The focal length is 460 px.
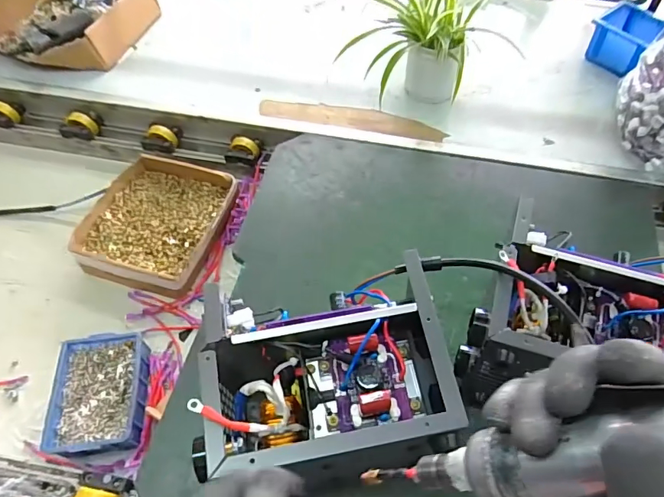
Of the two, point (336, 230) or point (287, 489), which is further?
point (336, 230)

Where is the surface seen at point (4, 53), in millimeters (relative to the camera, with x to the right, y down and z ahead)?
(-562, -330, 903)

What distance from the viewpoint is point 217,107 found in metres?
0.83

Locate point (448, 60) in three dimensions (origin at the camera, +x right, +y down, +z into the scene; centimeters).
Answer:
(18.9, -29.2, 73.8)

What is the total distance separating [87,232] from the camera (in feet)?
2.44

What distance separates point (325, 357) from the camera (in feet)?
1.40

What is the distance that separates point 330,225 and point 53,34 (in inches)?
24.18

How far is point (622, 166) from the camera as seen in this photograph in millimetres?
694

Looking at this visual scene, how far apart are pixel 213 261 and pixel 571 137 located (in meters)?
0.63

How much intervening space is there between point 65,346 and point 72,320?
8.8 centimetres

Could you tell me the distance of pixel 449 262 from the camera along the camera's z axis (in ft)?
1.49

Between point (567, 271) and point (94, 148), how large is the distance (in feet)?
2.63

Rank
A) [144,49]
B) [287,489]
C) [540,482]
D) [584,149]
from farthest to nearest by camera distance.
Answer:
[144,49] > [584,149] > [287,489] > [540,482]

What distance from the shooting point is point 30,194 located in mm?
869

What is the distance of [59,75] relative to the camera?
34.87 inches

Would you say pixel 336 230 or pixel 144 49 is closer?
pixel 336 230

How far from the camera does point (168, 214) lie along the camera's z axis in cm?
76.8

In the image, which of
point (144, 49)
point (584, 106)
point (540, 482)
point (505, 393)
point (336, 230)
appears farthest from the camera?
point (144, 49)

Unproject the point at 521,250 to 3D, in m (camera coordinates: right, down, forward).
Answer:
(0.194, 0.003, 0.446)

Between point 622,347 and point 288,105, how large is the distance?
721 millimetres

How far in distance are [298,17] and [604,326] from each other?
0.86 m

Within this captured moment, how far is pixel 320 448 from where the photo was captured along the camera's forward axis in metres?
0.36
